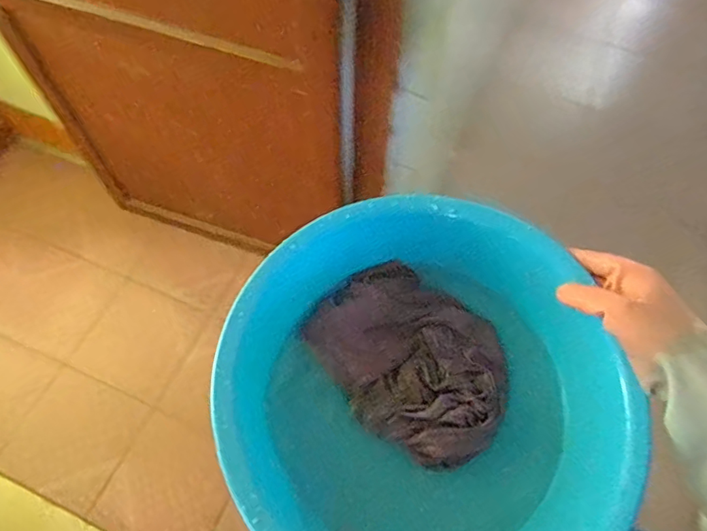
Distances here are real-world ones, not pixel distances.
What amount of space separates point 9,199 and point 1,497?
0.93 meters

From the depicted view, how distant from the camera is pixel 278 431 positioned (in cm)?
41.2

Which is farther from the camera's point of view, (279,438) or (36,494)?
(36,494)

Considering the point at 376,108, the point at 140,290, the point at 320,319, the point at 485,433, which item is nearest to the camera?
the point at 485,433

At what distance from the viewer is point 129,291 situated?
5.173 ft

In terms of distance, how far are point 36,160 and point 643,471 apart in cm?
188.3

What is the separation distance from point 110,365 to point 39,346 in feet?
0.74

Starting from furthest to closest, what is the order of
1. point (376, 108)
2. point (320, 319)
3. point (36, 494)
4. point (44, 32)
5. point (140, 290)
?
point (140, 290), point (36, 494), point (44, 32), point (376, 108), point (320, 319)

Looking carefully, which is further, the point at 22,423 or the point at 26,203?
the point at 26,203

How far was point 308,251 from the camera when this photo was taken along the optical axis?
1.493ft

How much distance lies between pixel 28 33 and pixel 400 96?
826mm

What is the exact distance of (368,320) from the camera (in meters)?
0.48

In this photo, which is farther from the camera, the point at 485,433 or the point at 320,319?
the point at 320,319

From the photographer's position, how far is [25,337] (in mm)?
1474

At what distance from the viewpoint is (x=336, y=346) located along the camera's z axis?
1.565ft

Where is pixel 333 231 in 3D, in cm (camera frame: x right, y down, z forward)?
(-1.8, -3.2, 46.1)

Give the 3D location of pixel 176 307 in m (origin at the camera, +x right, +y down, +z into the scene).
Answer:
(-0.547, 0.131, 1.547)

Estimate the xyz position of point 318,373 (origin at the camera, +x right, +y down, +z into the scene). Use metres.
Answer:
(-0.032, 0.100, 0.460)

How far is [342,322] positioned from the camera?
0.48 m

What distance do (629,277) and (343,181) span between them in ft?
2.64

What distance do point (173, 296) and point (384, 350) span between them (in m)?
1.24

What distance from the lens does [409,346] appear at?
477mm

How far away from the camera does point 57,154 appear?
168.3cm
